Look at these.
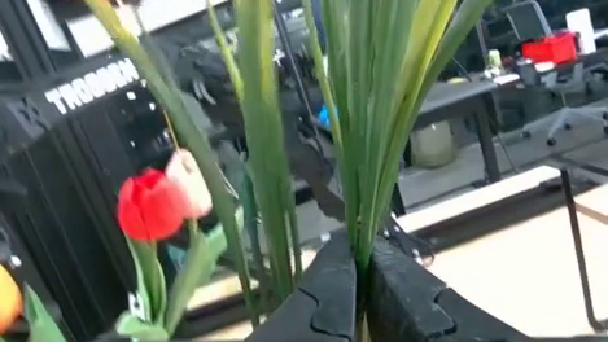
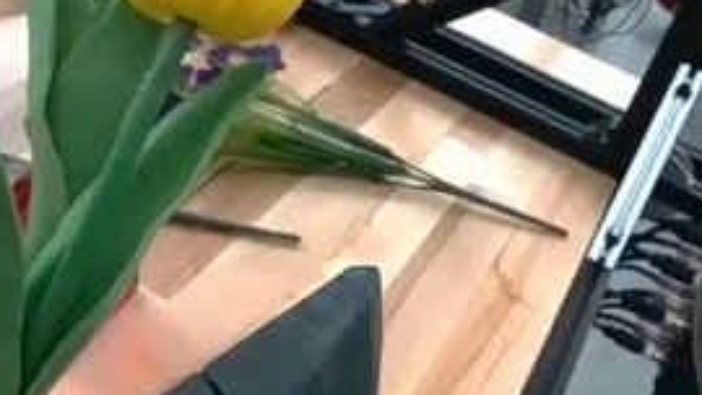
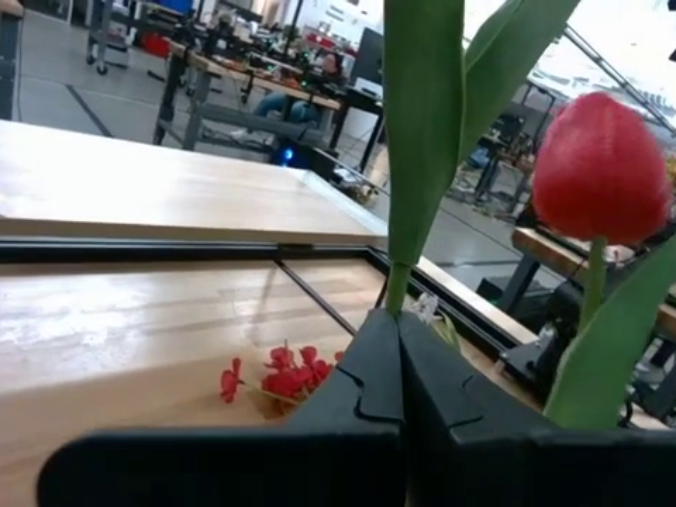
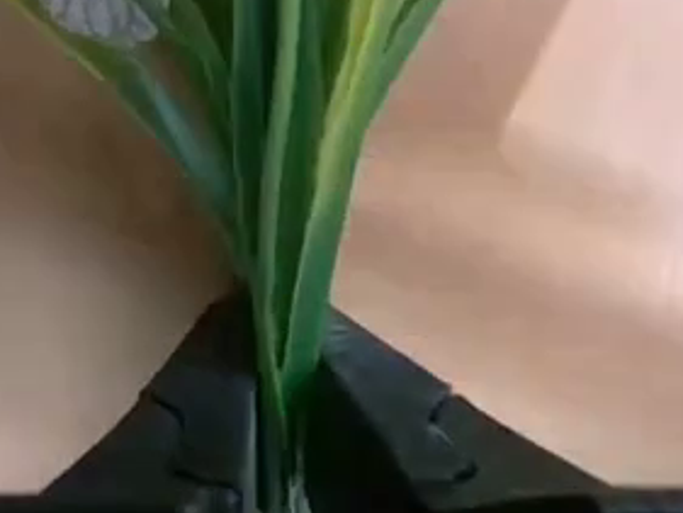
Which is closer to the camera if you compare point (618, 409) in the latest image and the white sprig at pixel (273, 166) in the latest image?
the white sprig at pixel (273, 166) in the latest image

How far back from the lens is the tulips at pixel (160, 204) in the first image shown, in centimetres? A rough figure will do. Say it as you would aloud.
twenty-five centimetres

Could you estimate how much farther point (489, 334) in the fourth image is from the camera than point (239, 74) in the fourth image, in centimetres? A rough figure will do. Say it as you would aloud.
three centimetres

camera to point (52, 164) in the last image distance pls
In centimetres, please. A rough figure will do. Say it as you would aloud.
ten centimetres

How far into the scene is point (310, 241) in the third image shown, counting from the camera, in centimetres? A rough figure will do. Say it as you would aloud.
forty-two centimetres

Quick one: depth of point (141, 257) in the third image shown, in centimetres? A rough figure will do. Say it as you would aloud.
fifty-six centimetres

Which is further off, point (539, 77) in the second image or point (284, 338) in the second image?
point (539, 77) in the second image

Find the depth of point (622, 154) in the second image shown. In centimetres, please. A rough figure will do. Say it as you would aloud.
sixty-two centimetres

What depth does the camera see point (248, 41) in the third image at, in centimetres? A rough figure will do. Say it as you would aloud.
three hundred fifty-three centimetres

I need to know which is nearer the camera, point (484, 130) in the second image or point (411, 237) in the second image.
point (411, 237) in the second image

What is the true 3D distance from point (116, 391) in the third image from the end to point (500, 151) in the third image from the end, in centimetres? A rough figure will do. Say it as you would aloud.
thirty-four centimetres

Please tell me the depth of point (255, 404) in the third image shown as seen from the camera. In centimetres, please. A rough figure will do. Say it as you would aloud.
forty-one centimetres

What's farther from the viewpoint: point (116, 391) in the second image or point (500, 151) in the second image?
point (500, 151) in the second image

